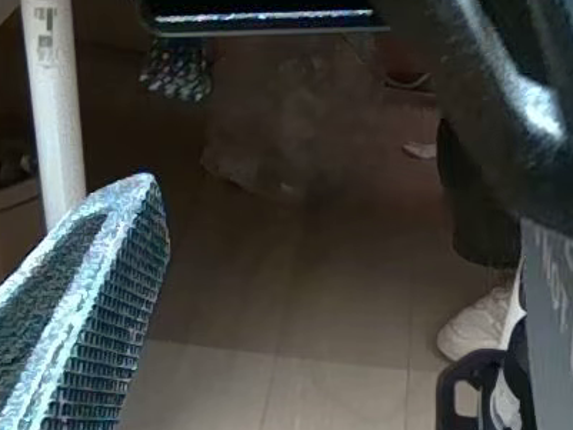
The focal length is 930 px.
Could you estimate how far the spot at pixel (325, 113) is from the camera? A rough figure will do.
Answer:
Somewhere near 1.65 metres.
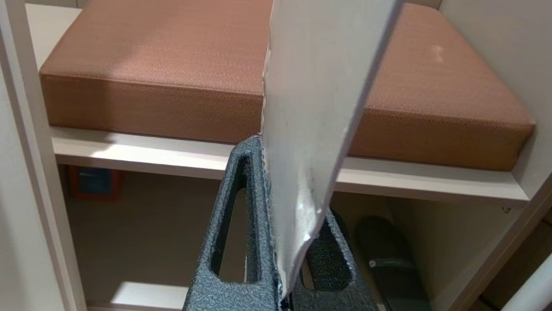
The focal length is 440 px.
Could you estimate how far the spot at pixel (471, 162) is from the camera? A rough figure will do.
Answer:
Somewhere near 0.67 metres.
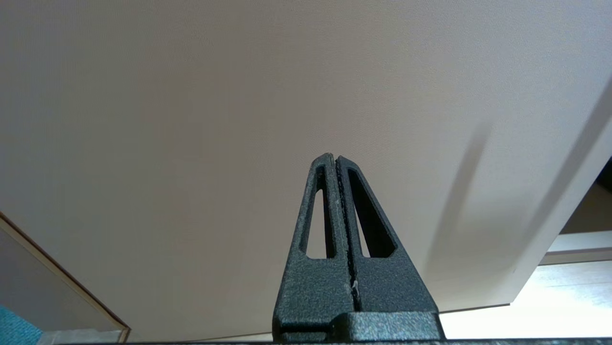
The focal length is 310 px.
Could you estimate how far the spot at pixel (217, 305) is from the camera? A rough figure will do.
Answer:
Somewhere near 0.70 metres.
